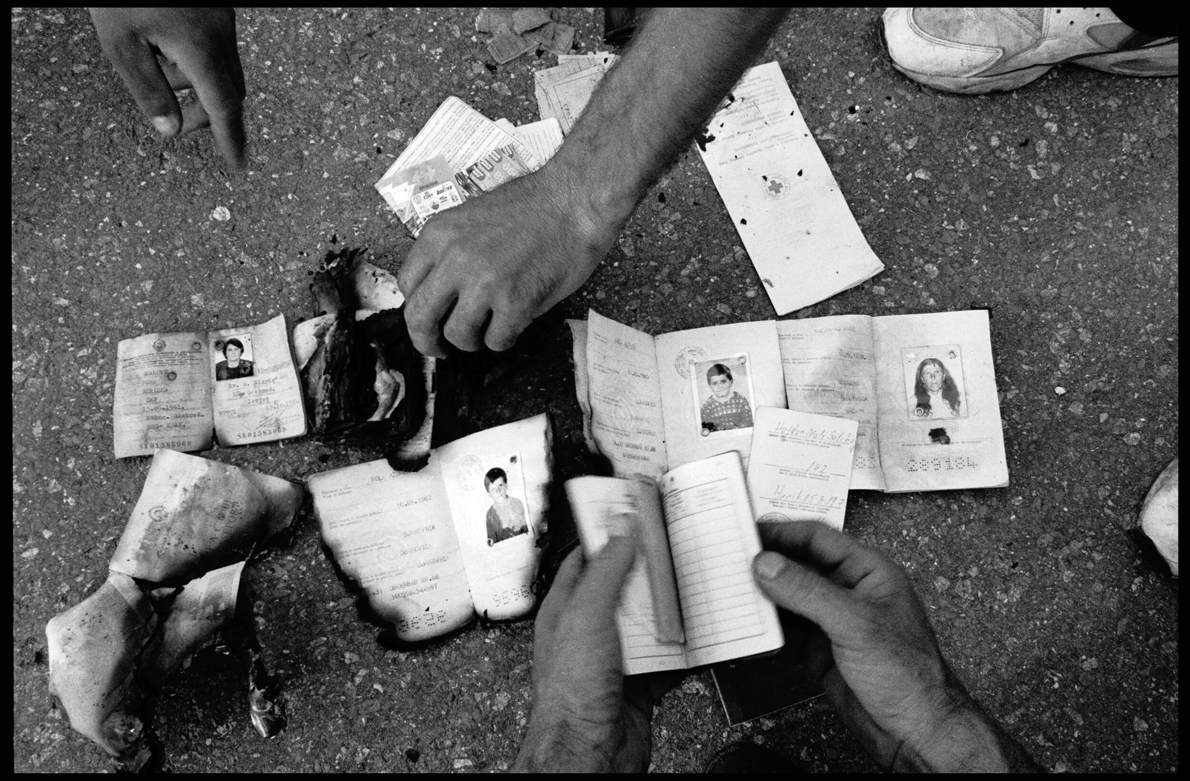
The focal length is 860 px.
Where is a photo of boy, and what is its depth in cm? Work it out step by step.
Position in the image: (722, 394)
Endpoints: (721, 358), (722, 431)
Size in the image = √((722 − 721)² + (431 − 358)²) = 73 px
Actual size ≈ 4.8 cm
Depth = focal length × actual size ÷ size in the image = 860 × 4.8 ÷ 73 = 56.5 cm
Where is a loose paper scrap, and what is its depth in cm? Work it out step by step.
Position in the image: (784, 195)
Endpoints: (737, 84), (827, 298)
Size in the image = √((827 − 737)² + (298 − 84)²) = 232 px
Actual size ≈ 16.2 cm
Depth = focal length × actual size ÷ size in the image = 860 × 16.2 ÷ 232 = 60.1 cm
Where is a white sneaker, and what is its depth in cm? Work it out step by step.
Position in the image: (1017, 44)
Endpoints: (889, 44), (1177, 46)
Size in the image = √((1177 − 889)² + (46 − 44)²) = 288 px
Actual size ≈ 20.0 cm
Depth = focal length × actual size ÷ size in the image = 860 × 20.0 ÷ 288 = 59.7 cm
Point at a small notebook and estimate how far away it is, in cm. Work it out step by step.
Position in the image: (683, 565)
Endpoints: (645, 481), (724, 660)
Size in the image = √((724 − 645)² + (660 − 481)²) = 196 px
Actual size ≈ 11.2 cm
Depth = focal length × actual size ÷ size in the image = 860 × 11.2 ÷ 196 = 49.1 cm
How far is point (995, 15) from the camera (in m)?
0.591
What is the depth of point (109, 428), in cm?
56.0
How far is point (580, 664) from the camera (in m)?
0.425
